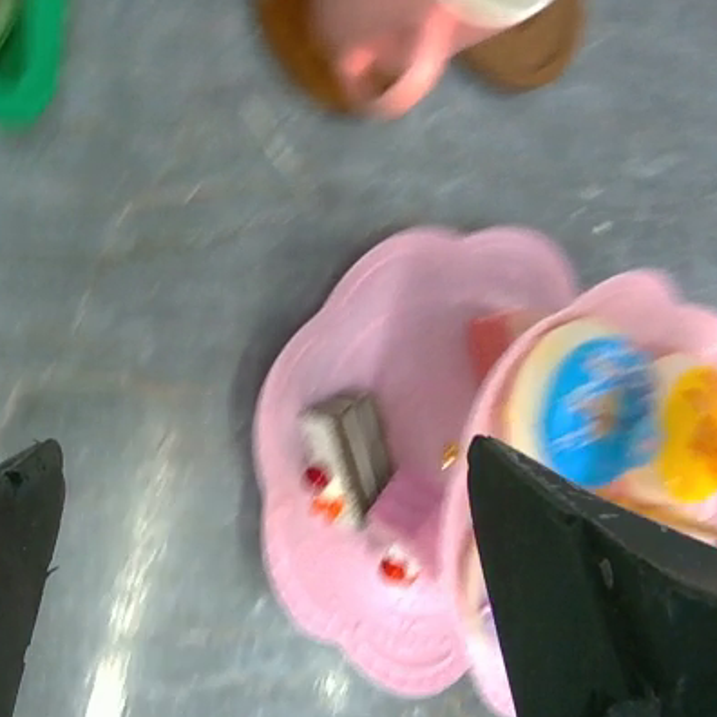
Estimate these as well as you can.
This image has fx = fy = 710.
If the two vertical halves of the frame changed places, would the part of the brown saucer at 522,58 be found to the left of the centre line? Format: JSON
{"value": "yes"}

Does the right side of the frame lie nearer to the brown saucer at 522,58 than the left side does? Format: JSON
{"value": "yes"}

